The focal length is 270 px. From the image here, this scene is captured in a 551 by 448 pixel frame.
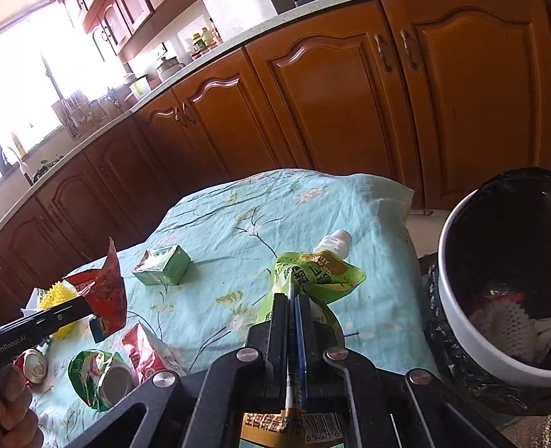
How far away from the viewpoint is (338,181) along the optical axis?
37.1cm

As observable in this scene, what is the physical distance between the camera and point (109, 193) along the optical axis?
4.105 feet

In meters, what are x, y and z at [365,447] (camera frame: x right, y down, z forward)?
(0.019, 0.049, 0.041)

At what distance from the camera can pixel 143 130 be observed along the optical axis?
4.387ft

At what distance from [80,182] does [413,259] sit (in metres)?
1.46

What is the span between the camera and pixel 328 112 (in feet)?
2.55

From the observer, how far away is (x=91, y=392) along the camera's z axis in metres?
0.20

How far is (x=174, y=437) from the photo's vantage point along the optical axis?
52 mm

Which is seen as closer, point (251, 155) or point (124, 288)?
point (124, 288)

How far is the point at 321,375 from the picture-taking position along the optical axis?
0.238 feet

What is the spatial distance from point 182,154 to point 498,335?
1.41 m

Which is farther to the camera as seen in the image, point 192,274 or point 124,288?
point 192,274

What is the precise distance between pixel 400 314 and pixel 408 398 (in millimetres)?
139

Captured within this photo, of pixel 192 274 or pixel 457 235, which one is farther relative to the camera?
pixel 192 274

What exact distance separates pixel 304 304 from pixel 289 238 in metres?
0.21

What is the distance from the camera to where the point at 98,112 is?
55.07 inches

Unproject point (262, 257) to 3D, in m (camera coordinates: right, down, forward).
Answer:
(-0.016, 0.038, 0.313)

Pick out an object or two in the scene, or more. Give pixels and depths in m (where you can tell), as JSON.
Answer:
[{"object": "green spouted drink pouch", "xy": [317, 277], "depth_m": 0.146}, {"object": "yellow spiky ball", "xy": [56, 299]}, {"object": "crushed green can", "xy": [102, 378], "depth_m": 0.198}, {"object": "red wrapper", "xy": [146, 353], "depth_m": 0.201}, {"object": "red can", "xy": [34, 364]}, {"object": "white trash bin", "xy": [457, 325], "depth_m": 0.140}]
